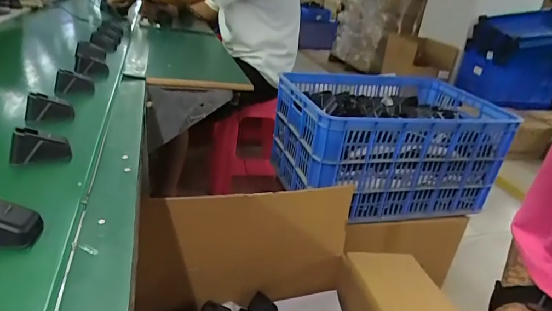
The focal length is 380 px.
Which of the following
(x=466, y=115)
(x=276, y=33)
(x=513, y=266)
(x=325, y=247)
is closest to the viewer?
(x=513, y=266)

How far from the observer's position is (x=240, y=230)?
31.77 inches

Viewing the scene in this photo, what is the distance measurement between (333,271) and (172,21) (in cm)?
142.3

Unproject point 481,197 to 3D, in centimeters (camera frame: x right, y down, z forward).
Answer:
(57.7, 11.9, 108.2)

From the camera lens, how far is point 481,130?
963 mm

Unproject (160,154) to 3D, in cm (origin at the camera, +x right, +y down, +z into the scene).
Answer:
(-42.0, -0.3, 140.2)

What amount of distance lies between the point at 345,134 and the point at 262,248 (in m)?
0.31

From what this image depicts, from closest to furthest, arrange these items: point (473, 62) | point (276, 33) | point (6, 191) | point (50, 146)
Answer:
point (50, 146), point (6, 191), point (276, 33), point (473, 62)

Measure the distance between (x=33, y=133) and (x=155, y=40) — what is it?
1.19 m

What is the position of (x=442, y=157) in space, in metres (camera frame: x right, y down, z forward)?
(0.425, 0.006, 0.982)

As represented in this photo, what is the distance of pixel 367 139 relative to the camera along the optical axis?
89.3 cm

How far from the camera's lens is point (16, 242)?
35.4 centimetres

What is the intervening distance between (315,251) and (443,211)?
429mm

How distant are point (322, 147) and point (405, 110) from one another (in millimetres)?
353

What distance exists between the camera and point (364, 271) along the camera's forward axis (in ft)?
2.91

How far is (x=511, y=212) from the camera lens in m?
1.95

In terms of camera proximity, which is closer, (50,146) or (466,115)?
(50,146)

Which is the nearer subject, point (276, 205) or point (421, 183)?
point (276, 205)

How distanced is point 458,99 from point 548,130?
161.3 centimetres

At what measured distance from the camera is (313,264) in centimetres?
88.7

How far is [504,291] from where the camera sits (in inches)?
14.42

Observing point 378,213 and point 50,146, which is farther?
point 378,213

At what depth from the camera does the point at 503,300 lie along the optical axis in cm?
36.3
